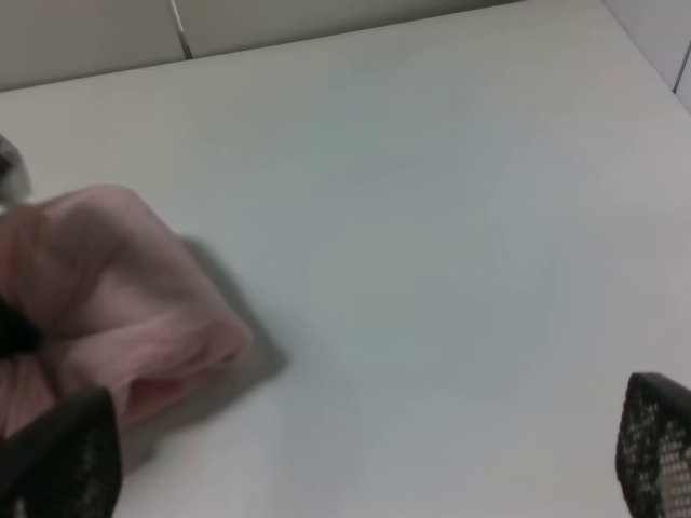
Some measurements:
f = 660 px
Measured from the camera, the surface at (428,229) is 0.49 meters away.
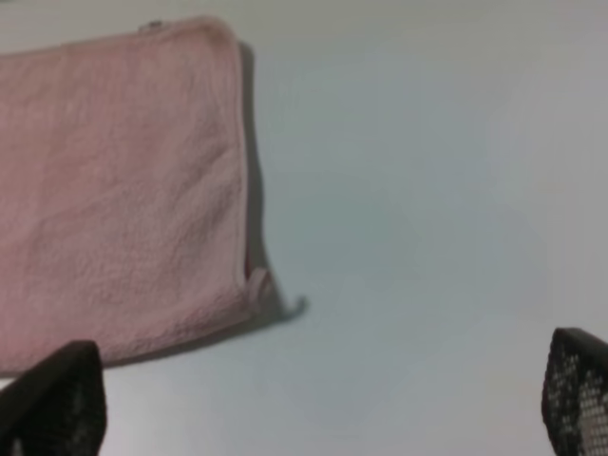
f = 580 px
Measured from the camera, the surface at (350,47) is 0.53 meters away.
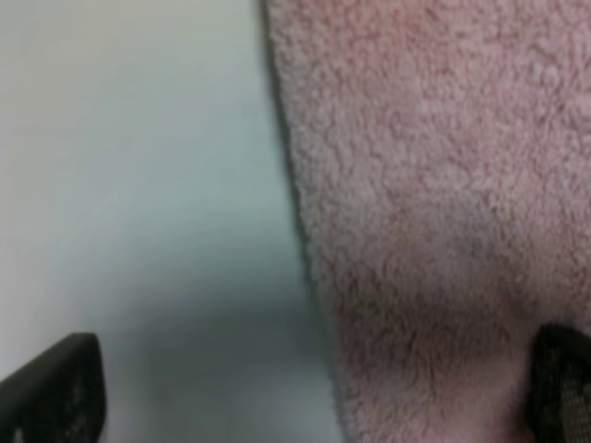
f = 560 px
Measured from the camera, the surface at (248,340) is 0.11 meters away.
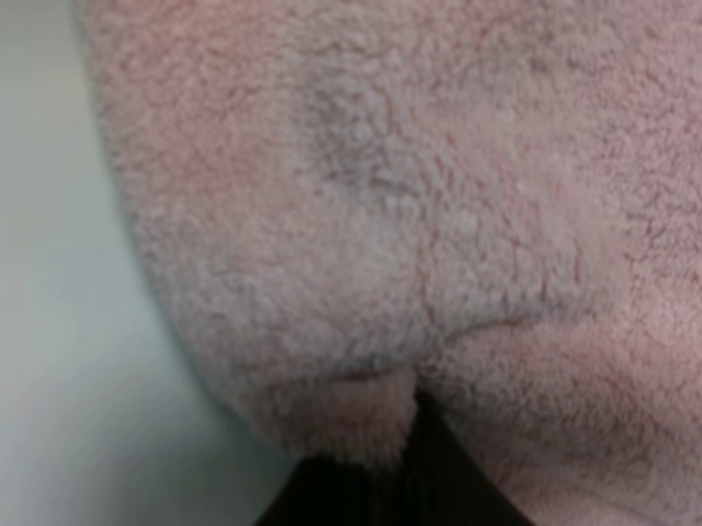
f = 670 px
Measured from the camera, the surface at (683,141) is 0.11 meters away.
